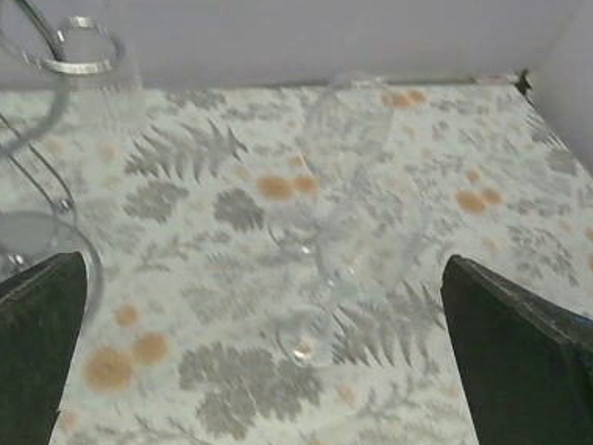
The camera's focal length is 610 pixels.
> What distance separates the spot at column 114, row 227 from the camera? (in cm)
It's 61.3 cm away.
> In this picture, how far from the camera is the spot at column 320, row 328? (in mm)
Maybe 606 mm.
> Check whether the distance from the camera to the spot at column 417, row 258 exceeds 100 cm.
no
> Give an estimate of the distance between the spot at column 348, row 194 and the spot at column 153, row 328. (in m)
Close to 0.294 m.
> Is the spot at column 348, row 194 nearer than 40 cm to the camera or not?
no
